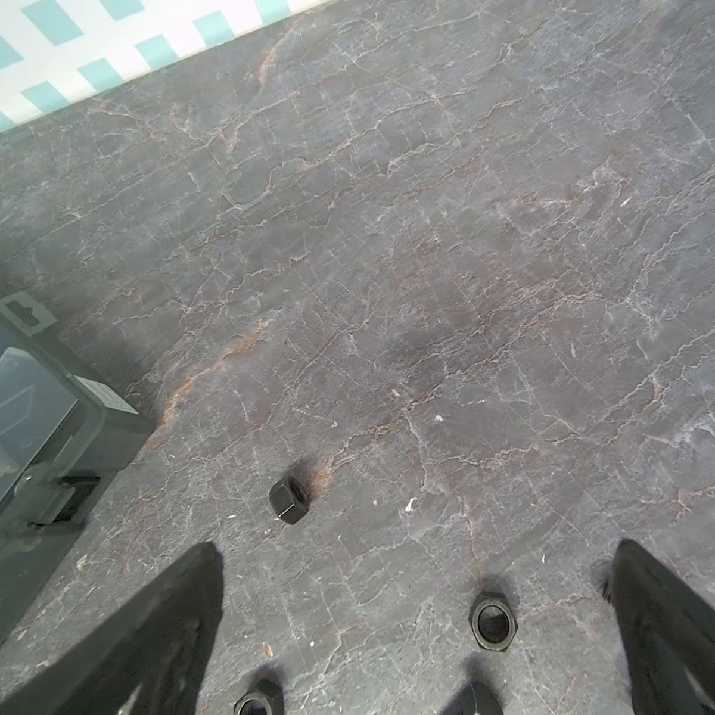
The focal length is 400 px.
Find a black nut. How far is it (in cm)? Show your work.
Location: (492, 616)
Edges: (470, 621), (515, 621)
Apparent span = 515 - 470 = 45 px
Real span ~ 2.1 cm
Depth = focal length * real span / apparent span = 400 * 2.1 / 45 = 18.7 cm
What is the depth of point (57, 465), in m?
0.209
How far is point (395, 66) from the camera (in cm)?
32.1
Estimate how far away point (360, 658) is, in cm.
20.3
